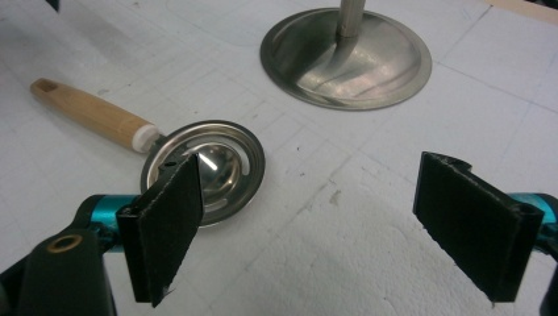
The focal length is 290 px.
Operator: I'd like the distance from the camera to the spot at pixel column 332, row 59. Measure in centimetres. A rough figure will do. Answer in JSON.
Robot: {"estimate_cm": 23}
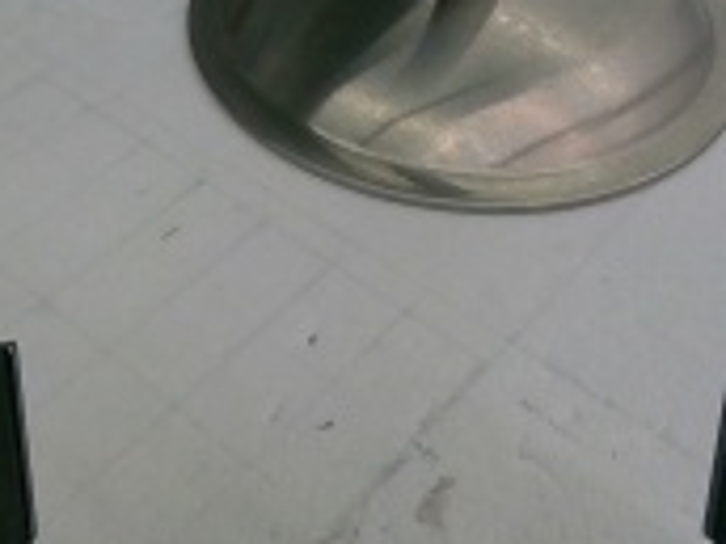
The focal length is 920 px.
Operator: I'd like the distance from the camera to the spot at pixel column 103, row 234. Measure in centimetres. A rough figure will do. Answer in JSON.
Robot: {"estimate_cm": 20}
